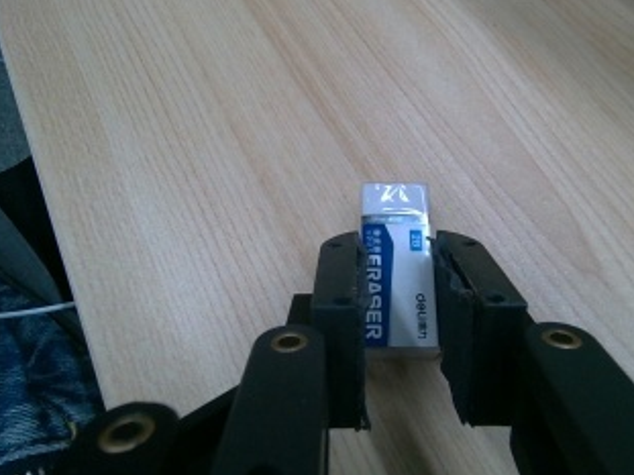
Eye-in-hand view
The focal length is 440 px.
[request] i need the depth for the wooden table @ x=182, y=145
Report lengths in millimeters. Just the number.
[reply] 139
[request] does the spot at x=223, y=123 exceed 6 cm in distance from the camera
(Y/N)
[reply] Y
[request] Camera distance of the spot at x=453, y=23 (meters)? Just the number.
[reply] 0.150
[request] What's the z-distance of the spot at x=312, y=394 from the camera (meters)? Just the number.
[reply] 0.055
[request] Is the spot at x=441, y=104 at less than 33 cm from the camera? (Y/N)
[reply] Y
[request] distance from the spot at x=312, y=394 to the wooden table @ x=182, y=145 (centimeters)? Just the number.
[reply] 10.4
